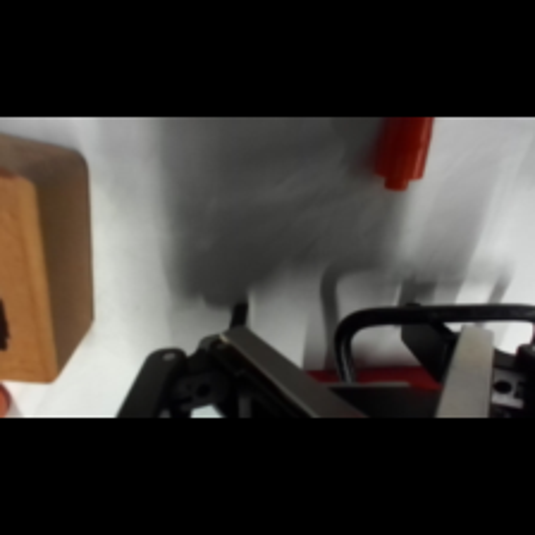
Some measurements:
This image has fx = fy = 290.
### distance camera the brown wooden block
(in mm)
103 millimeters

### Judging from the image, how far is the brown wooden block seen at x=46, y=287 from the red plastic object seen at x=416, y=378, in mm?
192 millimeters

